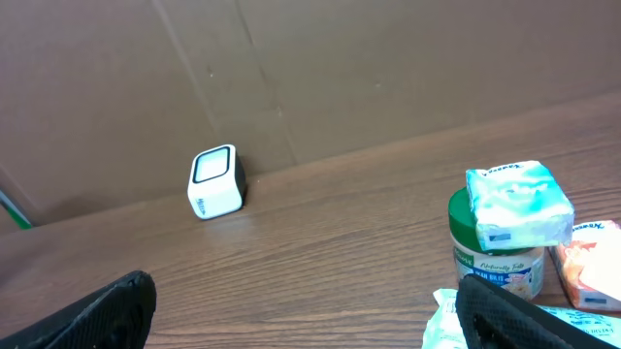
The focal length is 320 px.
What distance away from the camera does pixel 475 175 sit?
9.37 inches

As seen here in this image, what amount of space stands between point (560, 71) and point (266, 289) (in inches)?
22.33

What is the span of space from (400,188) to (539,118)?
0.267 m

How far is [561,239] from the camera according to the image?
0.185 m

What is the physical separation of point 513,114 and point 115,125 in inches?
31.16

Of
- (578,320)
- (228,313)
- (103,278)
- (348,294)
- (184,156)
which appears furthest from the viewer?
(184,156)

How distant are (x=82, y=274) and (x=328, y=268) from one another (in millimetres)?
443

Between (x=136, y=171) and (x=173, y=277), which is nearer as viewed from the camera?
(x=173, y=277)

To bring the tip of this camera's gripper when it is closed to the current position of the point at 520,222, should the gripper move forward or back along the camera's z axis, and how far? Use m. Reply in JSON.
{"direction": "forward", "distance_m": 0.095}

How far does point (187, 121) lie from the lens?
25.68 inches

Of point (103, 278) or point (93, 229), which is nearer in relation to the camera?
point (103, 278)

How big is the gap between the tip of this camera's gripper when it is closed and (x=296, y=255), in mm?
311

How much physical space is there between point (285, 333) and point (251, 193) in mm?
332

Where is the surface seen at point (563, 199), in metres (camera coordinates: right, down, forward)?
(0.154, 0.016, 0.188)

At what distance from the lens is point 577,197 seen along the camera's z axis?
334 millimetres

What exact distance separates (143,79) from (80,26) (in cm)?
14.1

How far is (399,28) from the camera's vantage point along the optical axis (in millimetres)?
512

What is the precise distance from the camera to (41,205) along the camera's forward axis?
84.8 centimetres

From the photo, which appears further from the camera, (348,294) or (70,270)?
(70,270)

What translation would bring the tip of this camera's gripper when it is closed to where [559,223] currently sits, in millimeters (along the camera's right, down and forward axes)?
(148, -5, 88)

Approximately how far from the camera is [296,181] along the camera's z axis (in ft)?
1.912

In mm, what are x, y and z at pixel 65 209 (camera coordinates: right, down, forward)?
(-654, 99, 842)

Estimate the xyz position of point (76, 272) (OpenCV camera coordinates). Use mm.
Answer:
(-404, 174, 543)

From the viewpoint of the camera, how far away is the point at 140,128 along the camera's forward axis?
67.8 centimetres

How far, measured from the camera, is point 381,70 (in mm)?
547

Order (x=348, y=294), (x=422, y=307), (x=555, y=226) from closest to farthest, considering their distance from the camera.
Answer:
1. (x=555, y=226)
2. (x=422, y=307)
3. (x=348, y=294)

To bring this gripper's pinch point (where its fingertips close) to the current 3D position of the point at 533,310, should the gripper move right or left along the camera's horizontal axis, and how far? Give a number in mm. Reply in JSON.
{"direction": "right", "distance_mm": 49}
